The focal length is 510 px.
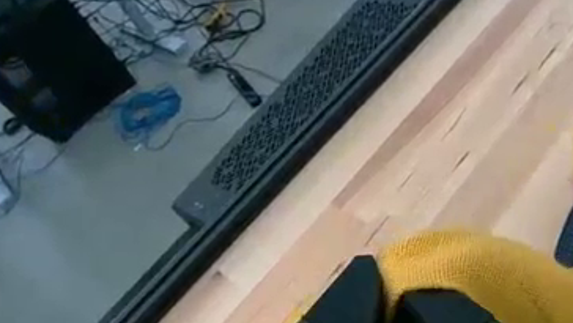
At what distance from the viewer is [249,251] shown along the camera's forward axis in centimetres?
43.7

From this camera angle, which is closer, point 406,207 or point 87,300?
point 406,207

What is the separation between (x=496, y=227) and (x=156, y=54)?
2422 mm

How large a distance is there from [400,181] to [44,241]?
1.905 m

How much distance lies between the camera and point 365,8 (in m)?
1.013

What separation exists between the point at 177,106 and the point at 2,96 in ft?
2.392

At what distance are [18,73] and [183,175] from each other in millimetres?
882

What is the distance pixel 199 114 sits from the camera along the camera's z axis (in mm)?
2101

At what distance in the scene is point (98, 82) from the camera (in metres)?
2.408

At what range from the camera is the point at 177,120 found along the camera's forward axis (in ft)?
7.024

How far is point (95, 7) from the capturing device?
8.312 feet

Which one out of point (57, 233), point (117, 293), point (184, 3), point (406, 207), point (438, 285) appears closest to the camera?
point (438, 285)

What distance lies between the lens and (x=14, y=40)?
7.074 feet

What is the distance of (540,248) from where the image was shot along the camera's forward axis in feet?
1.074

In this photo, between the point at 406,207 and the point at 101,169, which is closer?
the point at 406,207

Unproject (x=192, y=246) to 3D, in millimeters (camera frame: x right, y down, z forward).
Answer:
(-80, 74, 446)

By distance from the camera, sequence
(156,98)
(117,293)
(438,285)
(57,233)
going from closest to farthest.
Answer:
(438,285) < (117,293) < (57,233) < (156,98)

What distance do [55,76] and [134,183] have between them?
669 millimetres

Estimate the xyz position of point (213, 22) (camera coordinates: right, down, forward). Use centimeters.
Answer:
(-34.4, -66.1, 253.3)

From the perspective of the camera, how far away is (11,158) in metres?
2.530

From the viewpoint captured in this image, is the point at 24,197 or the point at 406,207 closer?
the point at 406,207

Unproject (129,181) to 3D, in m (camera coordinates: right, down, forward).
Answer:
(-0.597, 0.082, 2.022)

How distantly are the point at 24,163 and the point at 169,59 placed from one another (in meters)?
0.819
